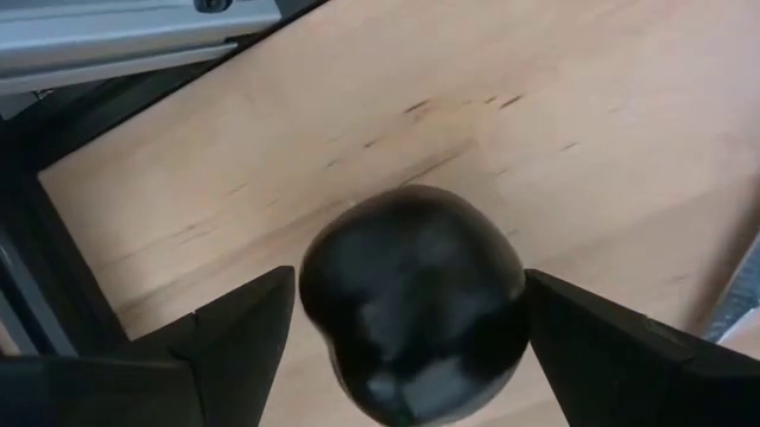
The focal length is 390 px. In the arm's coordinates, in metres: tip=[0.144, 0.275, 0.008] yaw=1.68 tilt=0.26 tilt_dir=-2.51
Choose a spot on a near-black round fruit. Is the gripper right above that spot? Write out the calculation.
Near-black round fruit: at (413, 301)
Where the gripper would land: (413, 281)
Offset right in the picture ≈ 0.001 m
Offset up in the picture ≈ 0.004 m
Picture right, in the arm's axes = (cos(yaw), sin(yaw)) = (cos(1.68), sin(1.68)) = (-0.109, 0.994)
Picture up, in the arm's axes = (-sin(yaw), cos(yaw)) = (-0.994, -0.109)
Move = offset right × picture right + offset up × picture up = 0.001 × (-0.109, 0.994) + 0.004 × (-0.994, -0.109) = (-0.004, 0.001) m
Target = tip + move = (0.144, 0.275) + (-0.004, 0.001) = (0.140, 0.276) m
Distance to move = √((-0.004)² + 0.001²) = 0.004 m
Lined up (within 0.02 m)? 0.004 < 0.02, so yes
